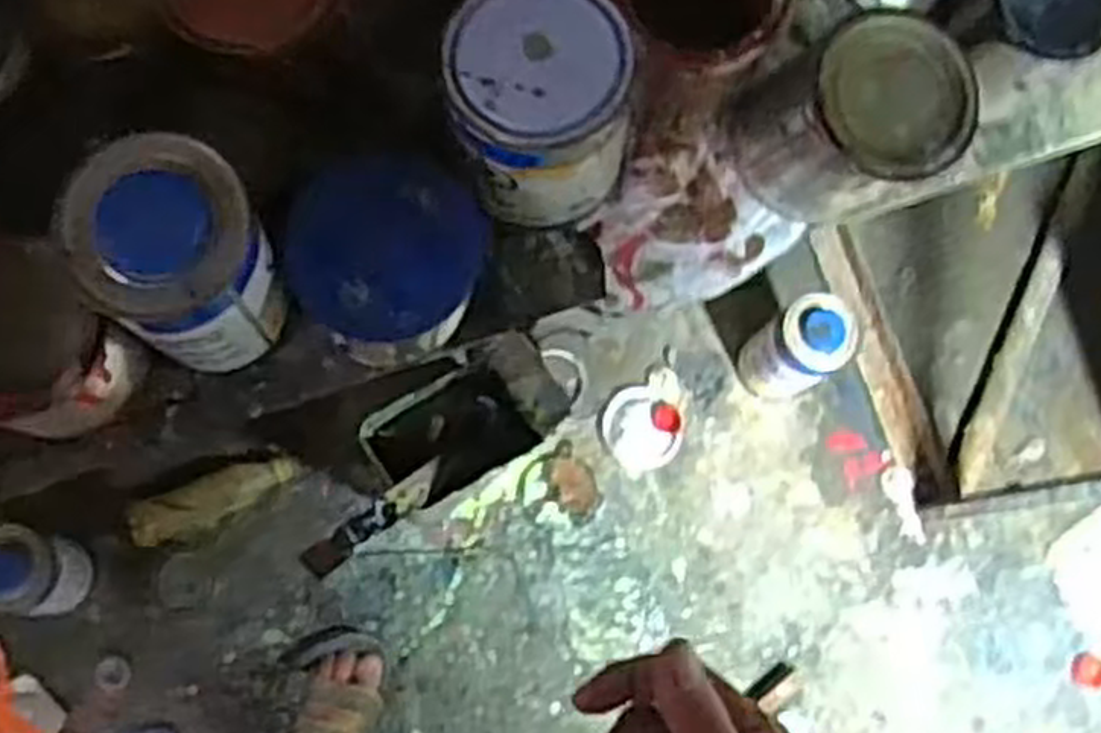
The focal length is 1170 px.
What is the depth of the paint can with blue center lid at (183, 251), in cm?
57.2
